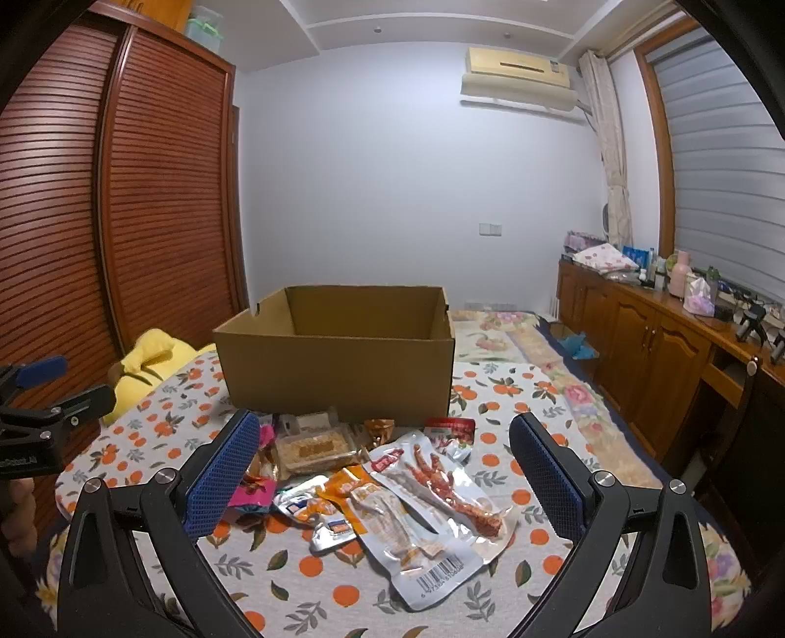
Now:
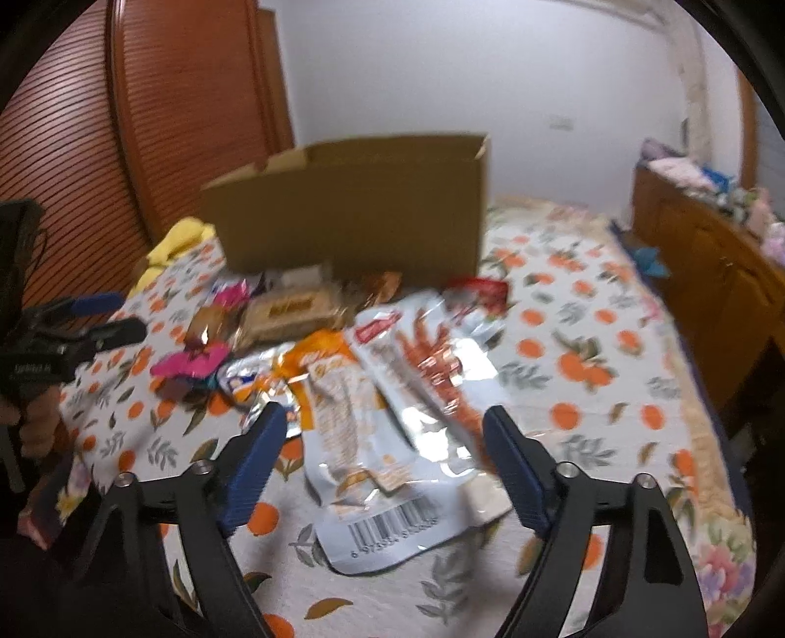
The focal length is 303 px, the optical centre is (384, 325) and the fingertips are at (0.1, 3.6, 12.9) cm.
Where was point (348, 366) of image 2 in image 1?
[380, 490]
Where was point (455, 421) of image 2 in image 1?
[457, 512]
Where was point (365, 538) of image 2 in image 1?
[427, 584]
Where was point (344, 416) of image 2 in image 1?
[389, 521]
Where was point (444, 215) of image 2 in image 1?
[426, 378]
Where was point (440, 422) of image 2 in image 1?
[446, 515]
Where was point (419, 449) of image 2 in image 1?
[438, 532]
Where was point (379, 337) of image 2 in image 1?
[391, 467]
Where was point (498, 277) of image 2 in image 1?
[460, 410]
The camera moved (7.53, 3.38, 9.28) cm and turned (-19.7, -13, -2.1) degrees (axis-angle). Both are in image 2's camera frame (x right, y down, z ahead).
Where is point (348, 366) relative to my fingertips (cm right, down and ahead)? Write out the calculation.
Match in image 1: (380, 490)
Lens distortion: large, but it mostly cancels out here
With the camera's turn undone = (380, 490) rotated by (19.7, 13, 2.1) degrees = (443, 375)
Shift in x = 443 − 348 = 95 px
Pixels from centre = 443 − 384 = 59 px
Depth = (focal length × move right − pixels from centre × move ahead) / shift = (303 × 7.53 − 59 × 9.28) / 95 = (2281.59 − 547.52) / 95 = 1734.07 / 95 = 18.3 cm
Right of the camera = (x − centre x) × depth / focal length = (348 − 384) × 18.3 / 303 = -2.2 cm
Down from the camera = (y − centre y) × depth / focal length = (366 − 325) × 18.3 / 303 = 2.5 cm
Offset = (right, down, depth) − fingertips = (-2.2, 2.5, 18.3) − (0.1, 3.6, 12.9) = (-2.3, -1.1, 5.4) cm
Would the fingertips close on that exact spot? no
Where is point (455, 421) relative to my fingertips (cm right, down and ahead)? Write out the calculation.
Match in image 1: (457, 512)
Lens distortion: too large to triangulate
Depth by eye ≈ 15.5 cm
Right of the camera ≈ 3.8 cm
Down from the camera ≈ 5.2 cm
Offset = (right, down, depth) − fingertips = (3.8, 5.2, 15.5) − (0.1, 3.6, 12.9) = (3.7, 1.6, 2.6) cm
Would the fingertips close on that exact spot? no
